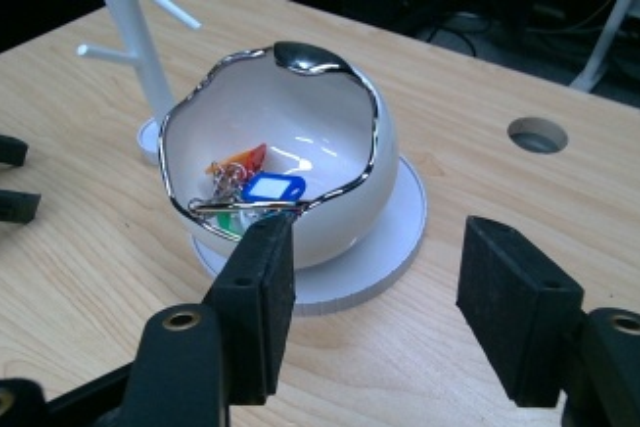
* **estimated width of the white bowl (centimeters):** 12.1
